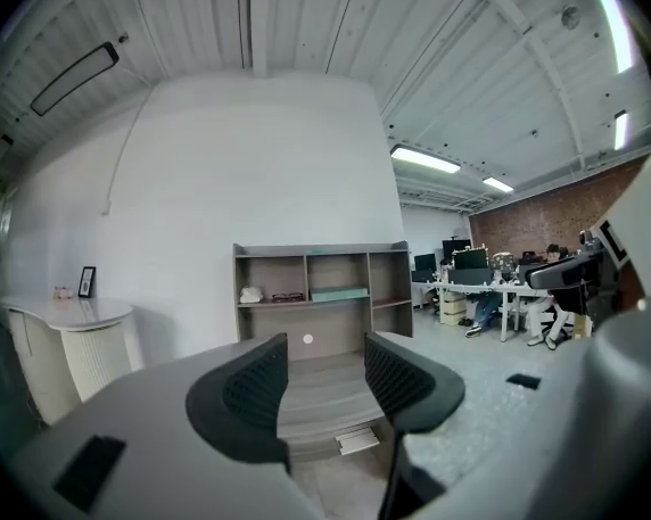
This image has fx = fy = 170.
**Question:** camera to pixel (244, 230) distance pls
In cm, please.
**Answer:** 81cm.

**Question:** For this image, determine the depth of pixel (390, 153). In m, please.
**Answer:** 1.68m.

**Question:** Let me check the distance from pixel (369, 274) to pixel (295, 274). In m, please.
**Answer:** 0.37m.

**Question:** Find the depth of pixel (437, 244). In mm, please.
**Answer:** 4167mm.

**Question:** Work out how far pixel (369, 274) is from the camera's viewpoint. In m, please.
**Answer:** 0.81m.

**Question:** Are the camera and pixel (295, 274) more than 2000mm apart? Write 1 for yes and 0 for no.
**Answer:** 0

